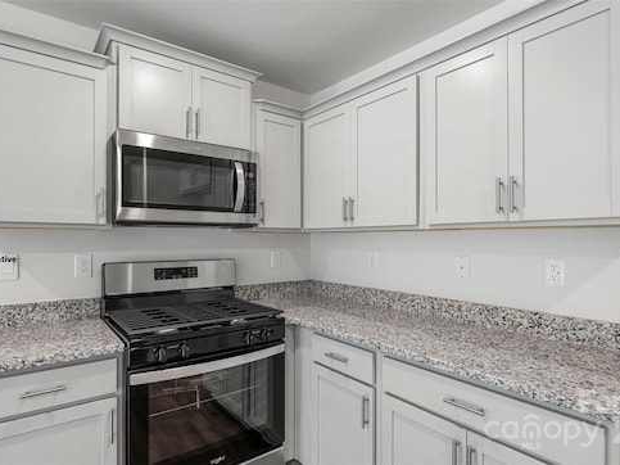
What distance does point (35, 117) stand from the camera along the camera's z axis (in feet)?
5.50

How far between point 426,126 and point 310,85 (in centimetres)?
131

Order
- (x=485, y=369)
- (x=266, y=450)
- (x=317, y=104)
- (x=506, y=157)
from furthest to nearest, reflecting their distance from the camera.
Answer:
(x=317, y=104) > (x=266, y=450) > (x=506, y=157) > (x=485, y=369)

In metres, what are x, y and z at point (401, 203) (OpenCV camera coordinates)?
(0.47, -0.15, 2.01)

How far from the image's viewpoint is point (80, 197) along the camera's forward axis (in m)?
1.78

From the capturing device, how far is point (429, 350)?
154 cm

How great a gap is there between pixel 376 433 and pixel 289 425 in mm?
617

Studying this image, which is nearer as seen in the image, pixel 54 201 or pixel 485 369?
pixel 485 369

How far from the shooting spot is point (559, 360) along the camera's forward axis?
4.70 feet

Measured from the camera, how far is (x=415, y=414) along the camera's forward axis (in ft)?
5.10

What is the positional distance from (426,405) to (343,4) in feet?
6.05

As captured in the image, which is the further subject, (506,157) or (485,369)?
(506,157)

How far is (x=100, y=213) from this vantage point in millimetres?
1828

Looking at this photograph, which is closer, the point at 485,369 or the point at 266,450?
the point at 485,369

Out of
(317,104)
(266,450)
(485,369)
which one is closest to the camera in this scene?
(485,369)

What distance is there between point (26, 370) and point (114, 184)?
34.0 inches

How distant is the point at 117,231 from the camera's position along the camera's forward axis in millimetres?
2179

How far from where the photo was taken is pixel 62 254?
79.0 inches

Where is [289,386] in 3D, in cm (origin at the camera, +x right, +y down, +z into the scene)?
(-12, 86, 215)

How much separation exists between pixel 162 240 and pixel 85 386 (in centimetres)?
99

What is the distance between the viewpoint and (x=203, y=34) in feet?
7.01

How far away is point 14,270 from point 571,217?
2.45 m

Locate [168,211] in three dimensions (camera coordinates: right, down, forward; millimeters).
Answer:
(-720, -108, 1949)
